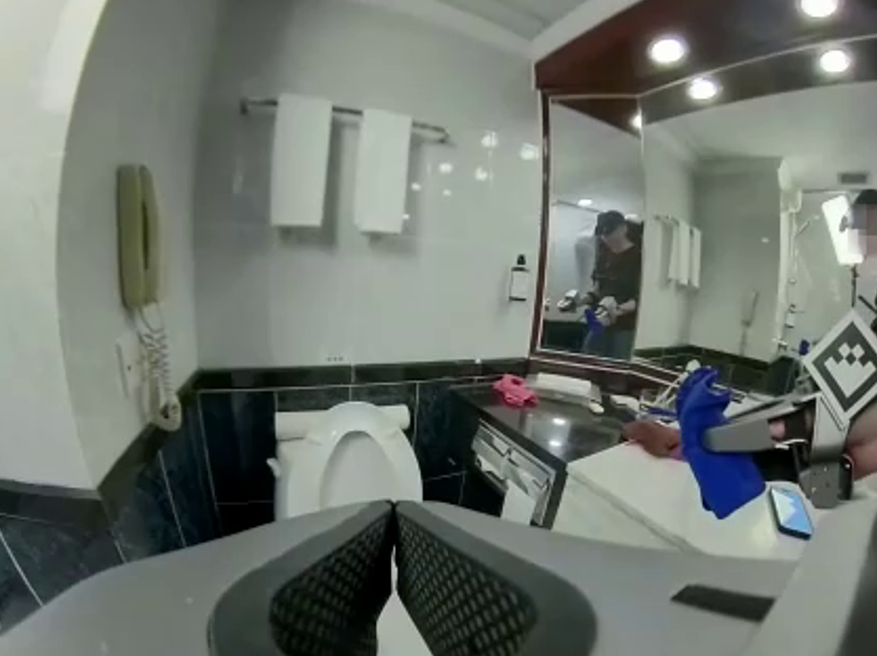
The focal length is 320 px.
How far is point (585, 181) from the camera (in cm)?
102.5
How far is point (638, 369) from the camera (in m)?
0.995
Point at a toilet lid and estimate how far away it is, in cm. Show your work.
Position in the image: (354, 455)
Edges: (294, 462), (410, 447)
Size in pixels = sqrt((410 - 294)**2 + (462 - 447)**2) = 117 px
Actual size ~ 30.1 cm
Depth = focal length * actual size / size in pixels = 320 * 30.1 / 117 = 82.3 cm
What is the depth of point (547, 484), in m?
0.675
